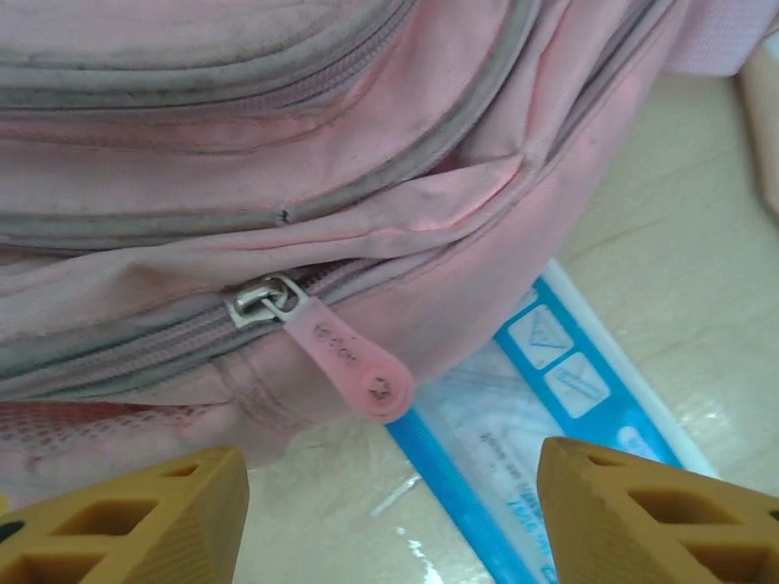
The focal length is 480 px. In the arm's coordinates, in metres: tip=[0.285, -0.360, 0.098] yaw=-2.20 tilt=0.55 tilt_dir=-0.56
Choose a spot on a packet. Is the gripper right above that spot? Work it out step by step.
Packet: at (554, 403)
Spot straight below the gripper: (404, 409)
Error right in the picture ~ 0.053 m
Error up in the picture ~ 0.002 m
Picture right, in the arm's axes = (cos(yaw), sin(yaw)) = (cos(-2.20), sin(-2.20)) = (-0.589, -0.808)
Picture up, in the arm's axes = (-sin(yaw), cos(yaw)) = (0.808, -0.589)
Move = error right * picture right + error up * picture up = 0.053 * (-0.589, -0.808) + 0.002 * (0.808, -0.589) = (-0.030, -0.044) m
Target = tip + move = (0.285, -0.360) + (-0.030, -0.044) = (0.255, -0.404) m
Distance to move = sqrt((-0.030)**2 + (-0.044)**2) = 0.053 m
Lined up (within 0.02 m)? 0.053 >= 0.02, so no
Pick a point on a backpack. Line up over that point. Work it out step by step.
Backpack: at (366, 135)
Spot straight below the gripper: (404, 409)
Error right in the picture ~ -0.007 m
Error up in the picture ~ 0.074 m
Picture right, in the arm's axes = (cos(yaw), sin(yaw)) = (cos(-2.20), sin(-2.20)) = (-0.589, -0.808)
Picture up, in the arm's axes = (-sin(yaw), cos(yaw)) = (0.808, -0.589)
Move = error right * picture right + error up * picture up = -0.007 * (-0.589, -0.808) + 0.074 * (0.808, -0.589) = (0.064, -0.038) m
Target = tip + move = (0.285, -0.360) + (0.064, -0.038) = (0.349, -0.398) m
Distance to move = sqrt(0.064**2 + (-0.038)**2) = 0.074 m
Lined up before the move (within 0.02 m)? 0.074 >= 0.02, so no
